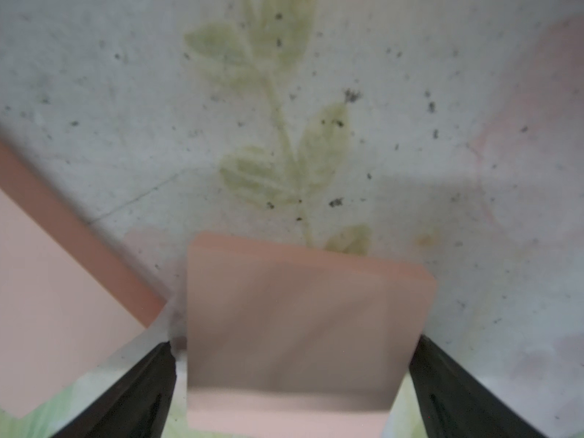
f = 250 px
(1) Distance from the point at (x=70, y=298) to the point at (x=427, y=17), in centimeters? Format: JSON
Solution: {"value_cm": 12.9}
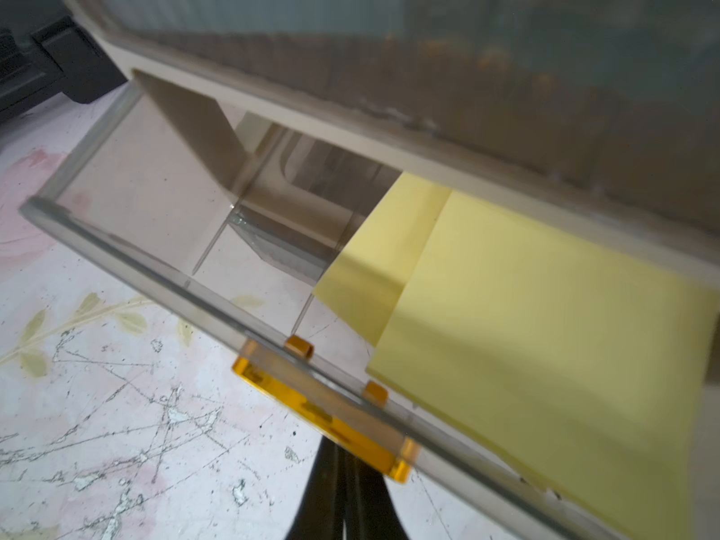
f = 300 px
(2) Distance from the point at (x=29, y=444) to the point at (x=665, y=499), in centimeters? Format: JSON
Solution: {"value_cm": 33.0}
